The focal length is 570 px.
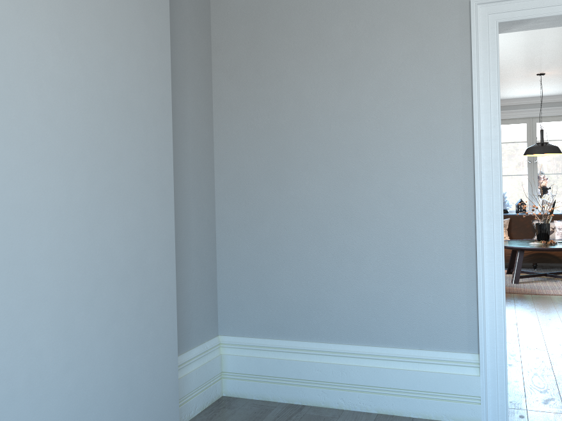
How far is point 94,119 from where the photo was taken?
6.76 feet

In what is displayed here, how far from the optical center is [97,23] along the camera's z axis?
2.08m

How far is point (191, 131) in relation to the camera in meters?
3.25

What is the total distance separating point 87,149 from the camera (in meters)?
2.02

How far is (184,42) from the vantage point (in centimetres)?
318

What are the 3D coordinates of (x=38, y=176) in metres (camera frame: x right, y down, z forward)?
(-0.77, -0.11, 1.81)

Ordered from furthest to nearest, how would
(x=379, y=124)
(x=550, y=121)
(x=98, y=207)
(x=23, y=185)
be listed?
(x=550, y=121) > (x=379, y=124) > (x=98, y=207) > (x=23, y=185)

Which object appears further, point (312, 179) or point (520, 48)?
point (520, 48)

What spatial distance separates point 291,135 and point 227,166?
17.7 inches

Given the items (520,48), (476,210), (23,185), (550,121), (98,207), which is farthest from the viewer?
(550,121)

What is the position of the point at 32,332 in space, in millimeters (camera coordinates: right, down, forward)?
(-774, 380, 1786)

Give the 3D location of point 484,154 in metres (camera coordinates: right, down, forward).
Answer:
(1.05, -0.29, 2.91)

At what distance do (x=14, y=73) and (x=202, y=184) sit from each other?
5.58 feet

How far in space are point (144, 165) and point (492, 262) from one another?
181cm

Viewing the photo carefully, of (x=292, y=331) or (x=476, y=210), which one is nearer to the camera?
(x=476, y=210)

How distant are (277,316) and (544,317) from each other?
3.21 metres

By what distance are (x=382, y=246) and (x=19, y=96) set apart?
2.03 m

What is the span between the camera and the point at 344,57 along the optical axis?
3179 millimetres

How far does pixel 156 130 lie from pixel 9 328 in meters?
1.04

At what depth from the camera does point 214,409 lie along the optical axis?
3.26 meters

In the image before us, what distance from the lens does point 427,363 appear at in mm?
3052

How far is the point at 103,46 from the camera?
211 cm

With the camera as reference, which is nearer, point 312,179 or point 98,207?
point 98,207
